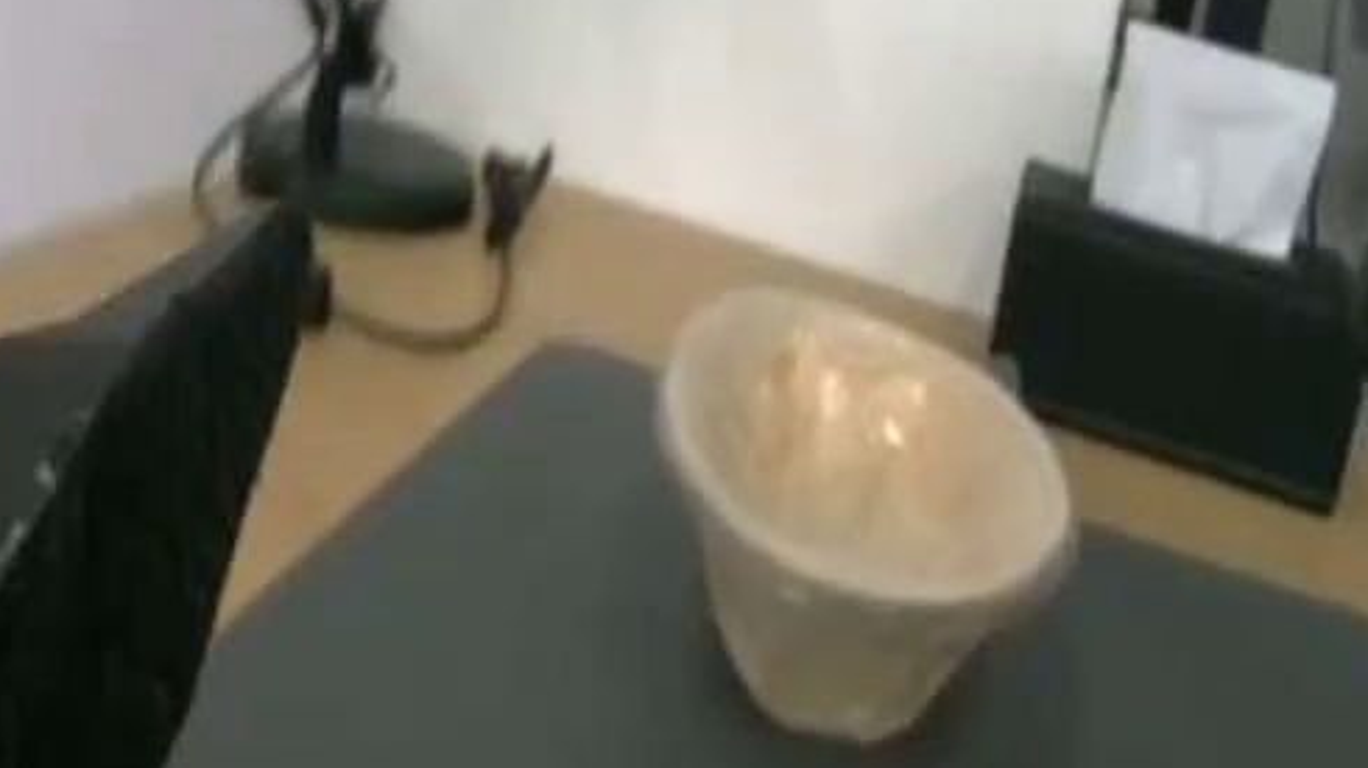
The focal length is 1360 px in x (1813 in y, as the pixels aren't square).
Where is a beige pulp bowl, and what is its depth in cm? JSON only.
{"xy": [880, 498], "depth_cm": 55.5}
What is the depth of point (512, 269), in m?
0.82
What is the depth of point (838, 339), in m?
0.59
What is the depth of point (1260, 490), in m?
0.74
